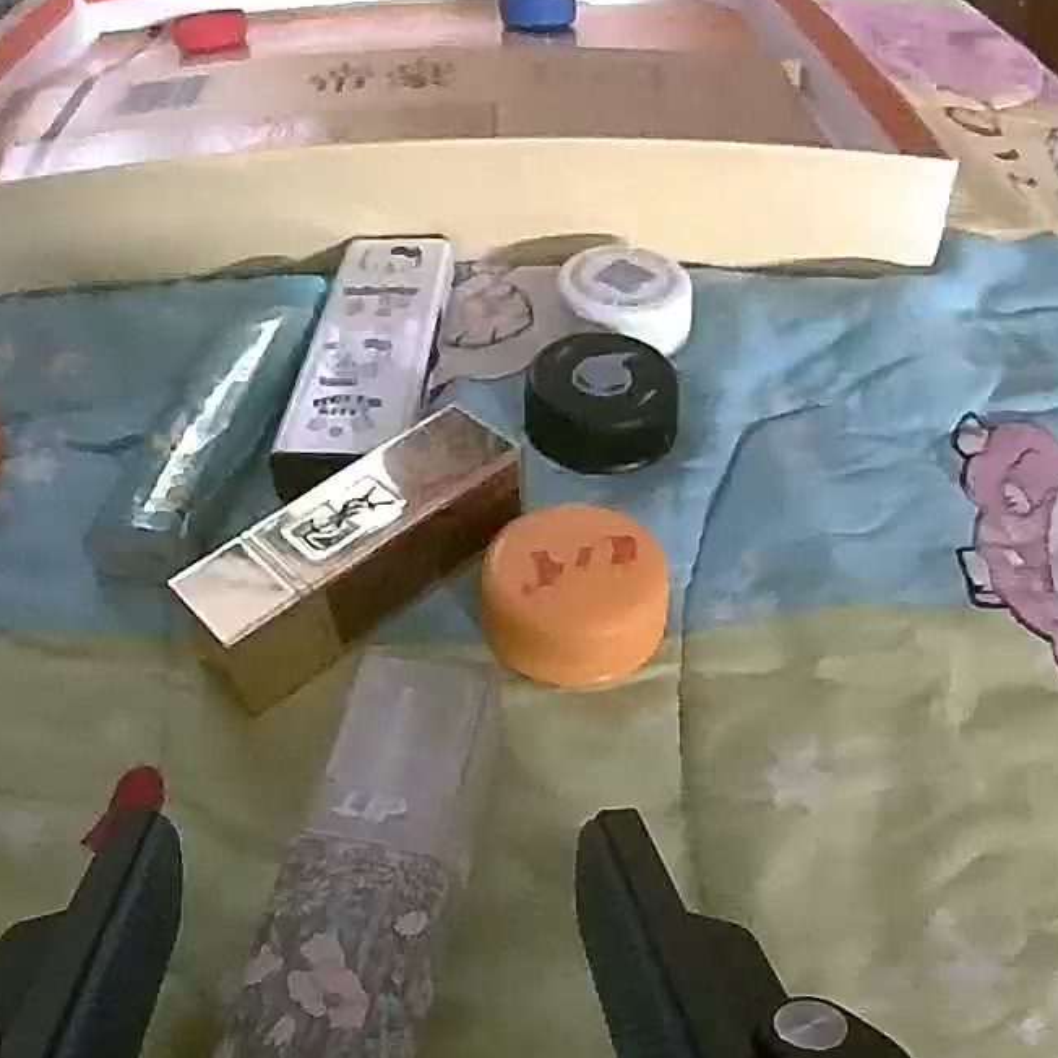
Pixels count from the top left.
Q: hey which is further back, the shallow box at <390, 210> or the orange lid at <576, 594>
Use a full sentence.
A: For the shallow box at <390, 210> versus the orange lid at <576, 594>, the deeper object is the shallow box.
Q: Between the gold box at <349, 559> and the red cap at <211, 31>, which is nearer the lens? Use a full sentence.
A: Comparing the red cap at <211, 31> and the gold box at <349, 559>, the smaller distance from the camera belongs to the gold box.
Q: I need the width of the orange lid at <576, 594>. Use a full sentence.
A: To fit around the orange lid at <576, 594>, the fingers should spread 2.8 centimeters.
Q: I'd like to know the width of the gold box at <349, 559>. Use a full sentence.
A: The breadth of the gold box at <349, 559> is about 2.3 centimeters.
Q: Which one is closer up, the blue cap at <539, 10> or the quilted counter at <974, 761>? Use a full sentence.
A: Between the blue cap at <539, 10> and the quilted counter at <974, 761>, the one that comes first in depth is the quilted counter.
